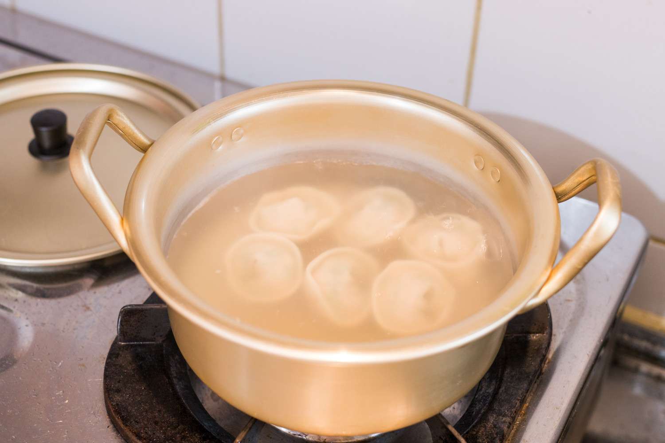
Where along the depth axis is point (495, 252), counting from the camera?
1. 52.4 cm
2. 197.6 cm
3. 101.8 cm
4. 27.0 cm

1

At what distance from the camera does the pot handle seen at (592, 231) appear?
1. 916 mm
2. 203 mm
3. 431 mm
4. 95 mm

3

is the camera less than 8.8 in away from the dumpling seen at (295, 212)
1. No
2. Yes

1

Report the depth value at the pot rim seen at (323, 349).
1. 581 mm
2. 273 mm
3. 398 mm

3

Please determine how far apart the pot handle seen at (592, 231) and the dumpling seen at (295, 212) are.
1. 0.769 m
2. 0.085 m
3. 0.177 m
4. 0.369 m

3

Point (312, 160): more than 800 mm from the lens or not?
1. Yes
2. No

2

